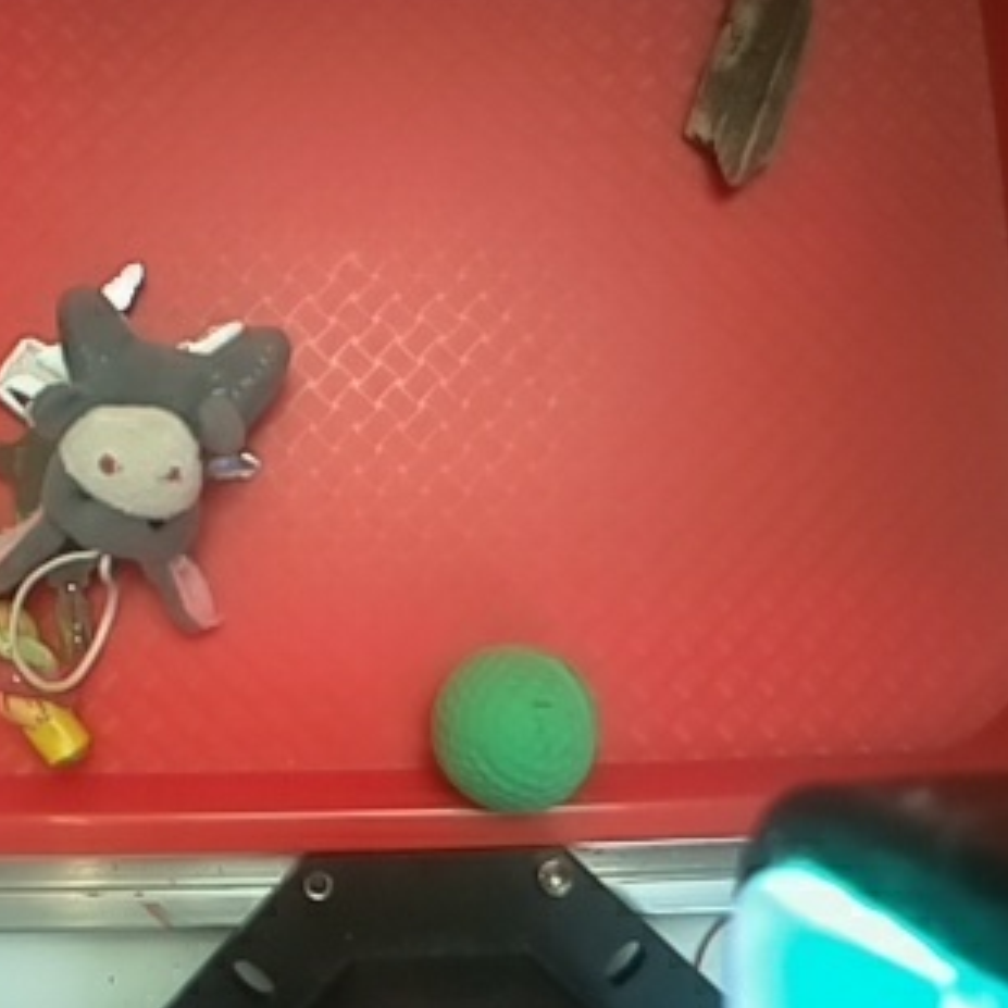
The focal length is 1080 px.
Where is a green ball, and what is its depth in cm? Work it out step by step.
Pixel: (513, 722)
Edges: (432, 729), (598, 729)
Size in the image = 598 - 432 = 166 px
True size: about 4.0 cm
Depth = focal length * true size / size in the image = 1080 * 4.0 / 166 = 26.0 cm
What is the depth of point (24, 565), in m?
0.265
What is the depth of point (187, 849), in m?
0.269
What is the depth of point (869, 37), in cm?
30.1
